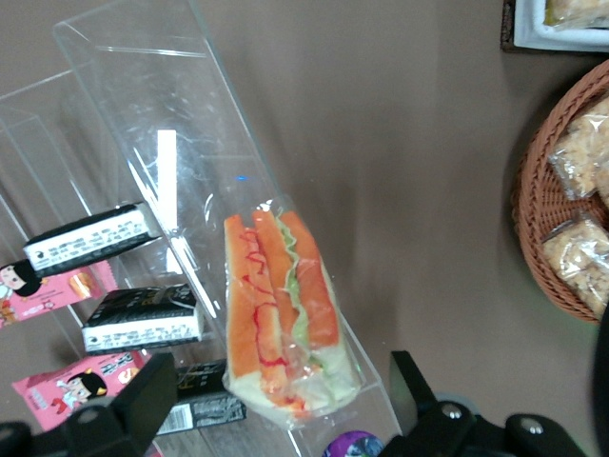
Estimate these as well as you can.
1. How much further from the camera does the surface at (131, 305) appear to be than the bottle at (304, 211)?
Not in view.
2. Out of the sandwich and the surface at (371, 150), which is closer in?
The sandwich.
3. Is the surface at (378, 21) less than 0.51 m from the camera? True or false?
True.
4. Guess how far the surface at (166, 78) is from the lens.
0.227 m.
